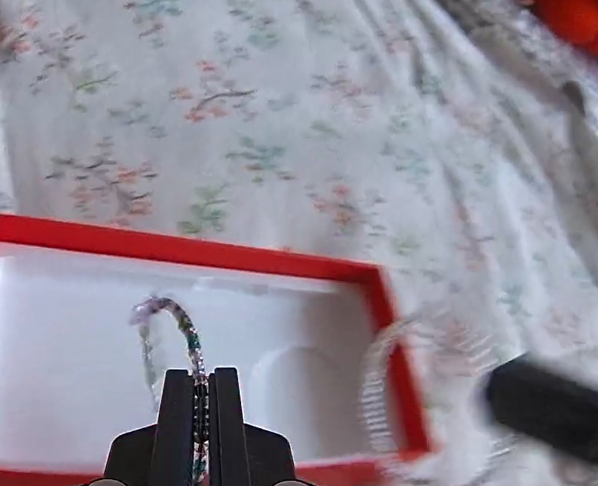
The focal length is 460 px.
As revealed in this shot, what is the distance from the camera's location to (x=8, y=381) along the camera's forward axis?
0.159 m

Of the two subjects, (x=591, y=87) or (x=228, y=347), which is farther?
(x=591, y=87)

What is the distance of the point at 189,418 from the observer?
97mm

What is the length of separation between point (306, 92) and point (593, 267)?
1.054 feet

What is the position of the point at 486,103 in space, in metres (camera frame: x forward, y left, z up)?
(0.497, -0.187, 0.133)

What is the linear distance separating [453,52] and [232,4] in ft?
0.812

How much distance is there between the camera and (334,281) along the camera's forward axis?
0.257m

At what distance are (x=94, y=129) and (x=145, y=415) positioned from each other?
16.9 centimetres

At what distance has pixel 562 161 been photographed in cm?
52.3

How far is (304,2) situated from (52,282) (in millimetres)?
330

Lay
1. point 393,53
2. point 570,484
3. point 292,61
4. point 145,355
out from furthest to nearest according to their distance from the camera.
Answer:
point 393,53
point 292,61
point 570,484
point 145,355

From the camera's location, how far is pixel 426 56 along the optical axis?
477mm

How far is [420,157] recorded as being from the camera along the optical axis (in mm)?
419

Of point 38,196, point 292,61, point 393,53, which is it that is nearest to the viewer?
point 38,196

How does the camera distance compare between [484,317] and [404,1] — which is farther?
[404,1]

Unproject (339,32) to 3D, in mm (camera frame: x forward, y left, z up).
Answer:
(428, -38, 174)

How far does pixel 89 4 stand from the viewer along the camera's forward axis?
0.301 m

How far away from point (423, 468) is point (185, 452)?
0.704 feet

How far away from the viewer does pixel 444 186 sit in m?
0.418

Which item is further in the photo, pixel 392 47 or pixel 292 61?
pixel 392 47

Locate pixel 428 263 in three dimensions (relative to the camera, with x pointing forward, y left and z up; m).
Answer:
(0.365, -0.089, -0.014)

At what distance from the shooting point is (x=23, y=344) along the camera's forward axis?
0.559 feet

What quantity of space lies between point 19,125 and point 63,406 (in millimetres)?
162
